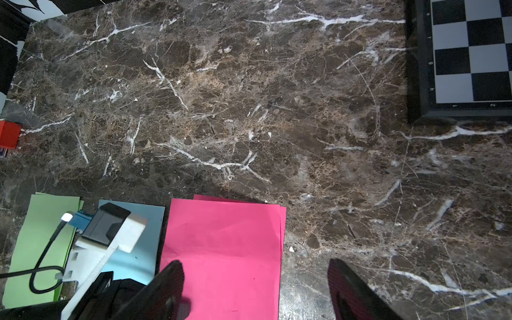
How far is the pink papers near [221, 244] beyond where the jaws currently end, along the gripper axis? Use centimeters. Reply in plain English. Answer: The pink papers near [221, 244] lie ahead of the gripper tips, along the gripper axis, by 9.6 centimeters.
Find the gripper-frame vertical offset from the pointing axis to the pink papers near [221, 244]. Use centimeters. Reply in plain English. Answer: The up/down move of the end effector in its own frame that lines it up with the pink papers near [221, 244] is 9.5 centimeters down.
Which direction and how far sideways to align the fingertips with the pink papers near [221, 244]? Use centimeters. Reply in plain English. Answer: To be in line with the pink papers near [221, 244], the fingertips should slide 4.1 centimeters to the left.
